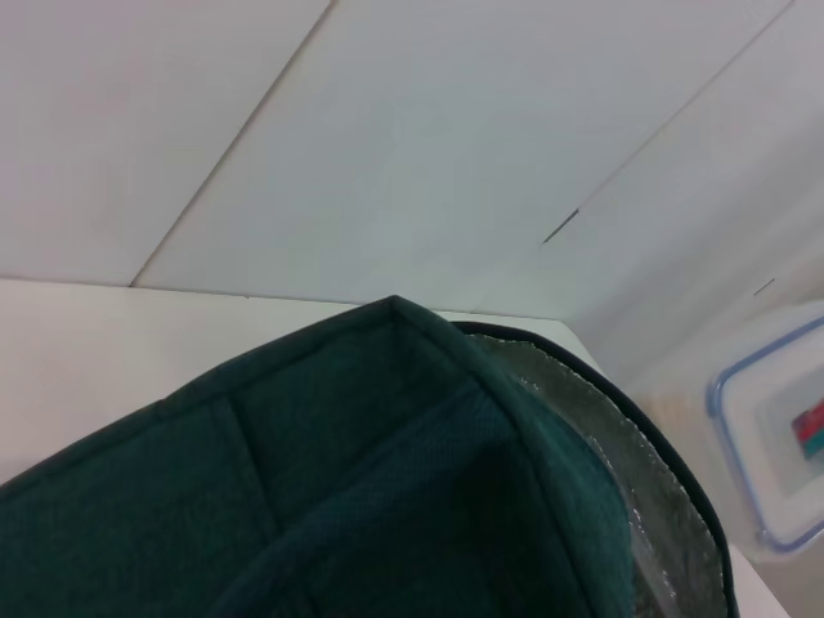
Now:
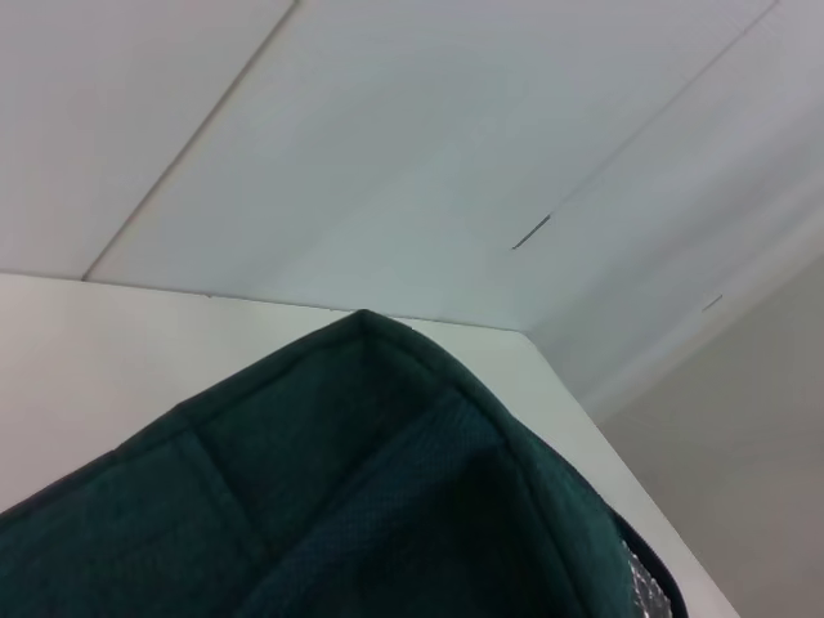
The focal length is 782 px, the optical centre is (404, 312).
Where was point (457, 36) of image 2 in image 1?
[467, 52]
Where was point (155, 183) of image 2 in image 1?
[190, 199]
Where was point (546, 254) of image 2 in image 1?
[578, 246]
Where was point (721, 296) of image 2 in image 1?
[774, 280]
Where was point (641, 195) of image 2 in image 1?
[674, 185]
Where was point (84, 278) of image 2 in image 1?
[131, 285]
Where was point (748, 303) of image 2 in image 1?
[805, 285]
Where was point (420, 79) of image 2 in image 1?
[433, 92]
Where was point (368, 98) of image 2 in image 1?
[384, 113]
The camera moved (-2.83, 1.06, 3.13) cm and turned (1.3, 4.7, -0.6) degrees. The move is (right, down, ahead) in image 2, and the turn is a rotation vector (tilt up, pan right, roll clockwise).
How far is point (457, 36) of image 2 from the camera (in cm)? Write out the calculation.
Same point in image 1: (467, 52)
Lens distortion: small
Without the rotation = (467, 52) rotated by (-1.3, -4.7, 0.6) degrees = (405, 73)
Disparity in x = 405 - 457 = -52 px
Pixels from centre = 405 - 404 = 1 px
Depth = (focal length * move right - pixels from centre * move ahead) / disparity = (782 * (-2.83) - 1 * 3.13) / (-52) = (-2213.06 - 3.13) / (-52) = -2216.19 / (-52) = 42.6 cm
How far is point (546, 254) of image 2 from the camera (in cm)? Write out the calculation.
Same point in image 1: (578, 246)
Lens distortion: small
Without the rotation = (578, 246) rotated by (-1.3, -4.7, 0.6) degrees = (512, 266)
Disparity in x = 512 - 546 = -34 px
Pixels from centre = 512 - 404 = 108 px
Depth = (focal length * move right - pixels from centre * move ahead) / disparity = (782 * (-2.83) - 108 * 3.13) / (-34) = (-2213.06 - 338.04) / (-34) = -2551.1 / (-34) = 75.0 cm
